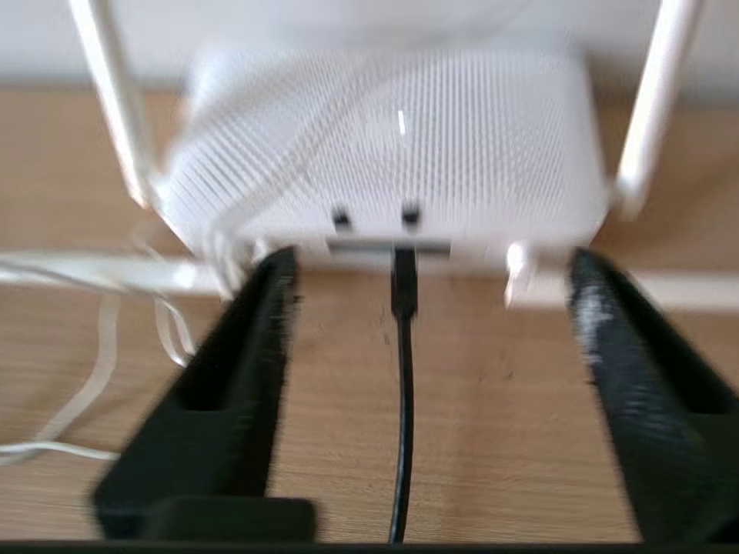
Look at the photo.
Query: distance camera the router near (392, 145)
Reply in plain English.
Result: Somewhere near 8.8 inches.
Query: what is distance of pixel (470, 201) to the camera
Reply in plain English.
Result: Close to 8.1 inches.
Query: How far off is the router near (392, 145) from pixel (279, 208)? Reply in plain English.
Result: Estimated: 2.3 inches.
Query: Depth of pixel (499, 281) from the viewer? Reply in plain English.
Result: About 9.1 inches from the camera.
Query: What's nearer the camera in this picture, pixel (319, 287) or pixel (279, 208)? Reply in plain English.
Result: Pixel (279, 208) is closer.
